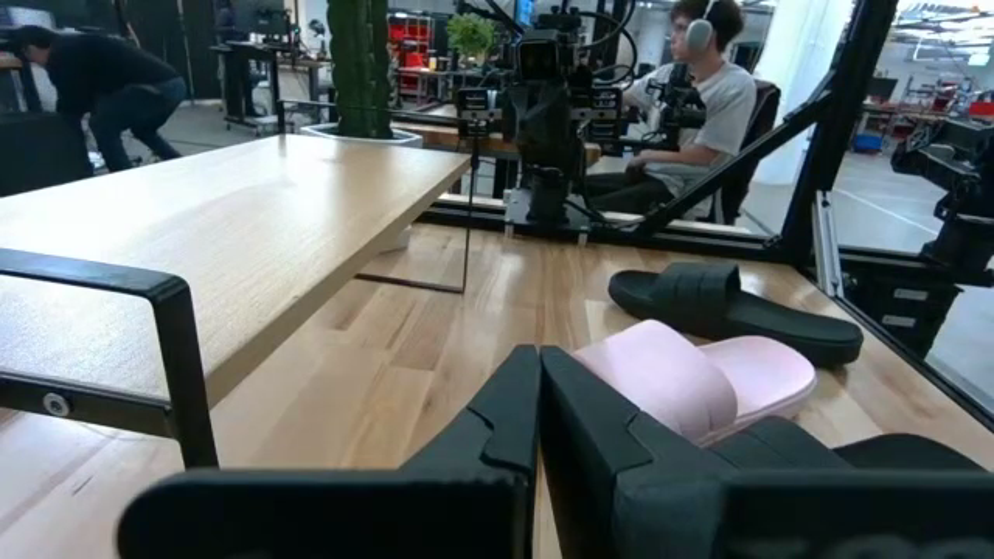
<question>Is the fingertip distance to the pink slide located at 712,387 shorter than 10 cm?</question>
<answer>nope</answer>
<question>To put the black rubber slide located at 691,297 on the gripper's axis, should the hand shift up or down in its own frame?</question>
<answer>down</answer>
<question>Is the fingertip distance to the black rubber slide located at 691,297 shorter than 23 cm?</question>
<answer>nope</answer>
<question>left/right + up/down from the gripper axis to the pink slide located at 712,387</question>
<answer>right 13.1 cm, down 12.5 cm</answer>
